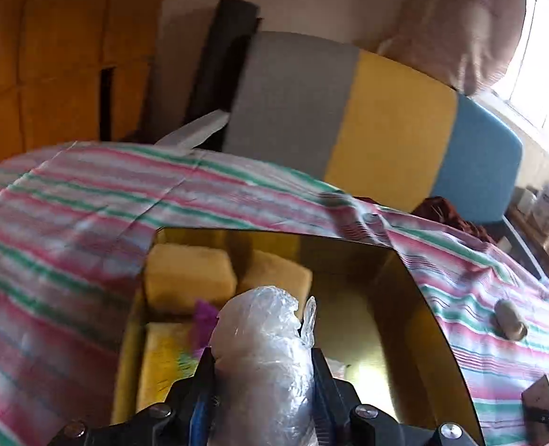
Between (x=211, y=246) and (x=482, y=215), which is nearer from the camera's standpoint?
(x=211, y=246)

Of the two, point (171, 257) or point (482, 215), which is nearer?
point (171, 257)

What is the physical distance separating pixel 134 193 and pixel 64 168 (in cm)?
20.5

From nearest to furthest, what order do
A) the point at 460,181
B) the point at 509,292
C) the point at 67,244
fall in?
the point at 67,244, the point at 509,292, the point at 460,181

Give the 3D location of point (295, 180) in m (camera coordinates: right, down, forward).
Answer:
(0.037, -0.076, 0.515)

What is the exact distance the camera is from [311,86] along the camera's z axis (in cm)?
90.2

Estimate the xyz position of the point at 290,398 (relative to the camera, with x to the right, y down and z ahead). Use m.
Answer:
(0.006, 0.056, 0.081)

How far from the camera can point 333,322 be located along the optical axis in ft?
0.930

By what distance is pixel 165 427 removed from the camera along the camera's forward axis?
0.061 metres

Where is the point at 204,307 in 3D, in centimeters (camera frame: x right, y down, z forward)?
(-5.5, 6.5, 21.4)

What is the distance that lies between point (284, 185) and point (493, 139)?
0.917 meters

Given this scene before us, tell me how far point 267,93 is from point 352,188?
0.436 meters

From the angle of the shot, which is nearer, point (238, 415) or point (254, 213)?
point (238, 415)

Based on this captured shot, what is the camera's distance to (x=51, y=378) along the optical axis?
6.36 inches

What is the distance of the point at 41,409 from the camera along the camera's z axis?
0.135m

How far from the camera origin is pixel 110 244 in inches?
12.23

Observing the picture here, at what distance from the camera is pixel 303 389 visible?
8.5cm

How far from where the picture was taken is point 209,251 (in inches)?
10.60

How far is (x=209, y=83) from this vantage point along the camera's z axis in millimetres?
991

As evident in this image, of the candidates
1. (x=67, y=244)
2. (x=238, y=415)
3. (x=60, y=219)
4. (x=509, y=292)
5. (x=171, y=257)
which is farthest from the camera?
(x=509, y=292)

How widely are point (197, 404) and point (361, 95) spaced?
998mm

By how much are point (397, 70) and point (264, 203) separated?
30.81 inches

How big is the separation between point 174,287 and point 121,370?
9.2 cm
